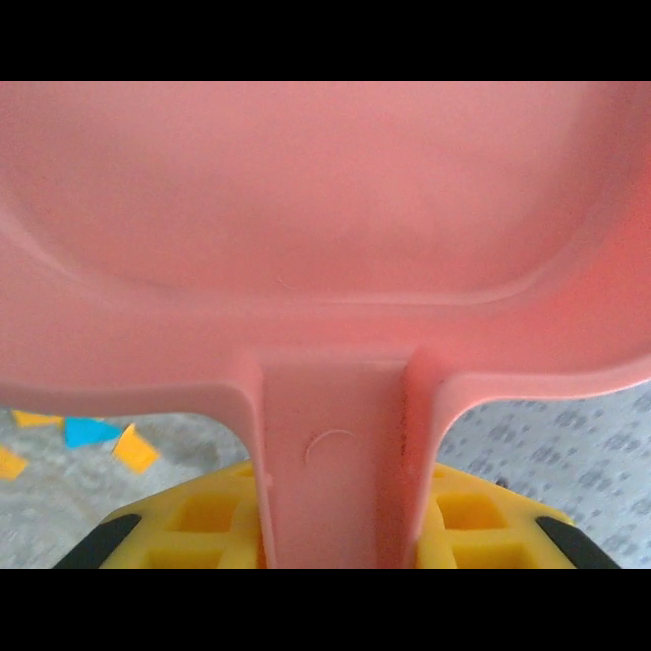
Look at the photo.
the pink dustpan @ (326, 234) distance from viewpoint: 0.079 m
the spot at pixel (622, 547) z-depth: 0.636 m
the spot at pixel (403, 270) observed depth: 0.081 m
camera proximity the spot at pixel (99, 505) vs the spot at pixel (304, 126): The spot at pixel (304, 126)
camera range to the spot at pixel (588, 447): 0.698 m
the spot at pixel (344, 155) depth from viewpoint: 0.077 m
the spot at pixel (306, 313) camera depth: 0.074 m
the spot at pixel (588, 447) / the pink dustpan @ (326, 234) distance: 0.804 m
